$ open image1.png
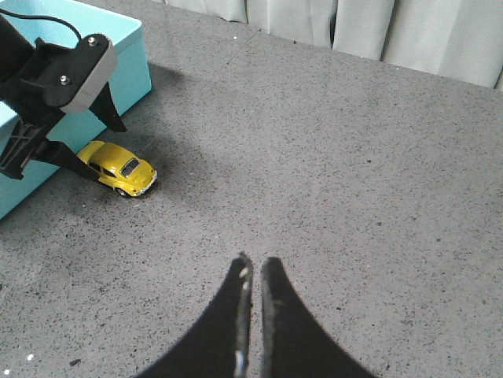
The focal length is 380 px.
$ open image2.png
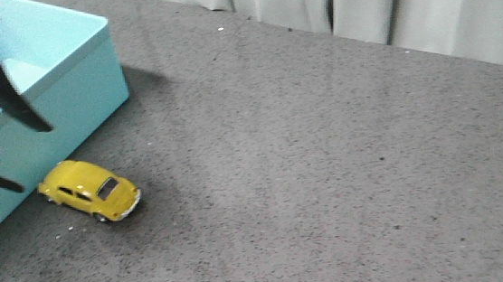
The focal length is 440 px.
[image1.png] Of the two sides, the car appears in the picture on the left.
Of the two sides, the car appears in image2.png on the left.
